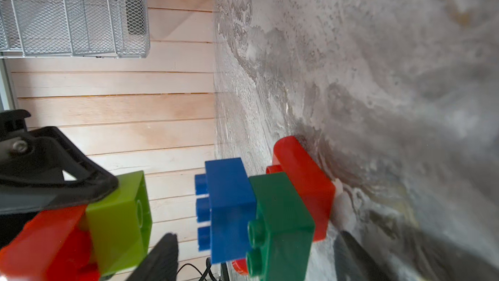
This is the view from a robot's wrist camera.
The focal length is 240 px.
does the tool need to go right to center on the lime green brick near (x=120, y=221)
nope

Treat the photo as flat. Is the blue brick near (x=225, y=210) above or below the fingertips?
above

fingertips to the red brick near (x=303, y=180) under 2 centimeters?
nope

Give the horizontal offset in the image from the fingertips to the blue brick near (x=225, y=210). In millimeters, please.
left by 14 millimeters

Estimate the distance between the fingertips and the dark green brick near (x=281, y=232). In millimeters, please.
14 millimeters

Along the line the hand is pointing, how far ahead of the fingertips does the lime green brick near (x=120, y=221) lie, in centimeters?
0.6 centimeters

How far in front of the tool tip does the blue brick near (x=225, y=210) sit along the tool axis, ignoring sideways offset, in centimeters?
0.7 centimeters

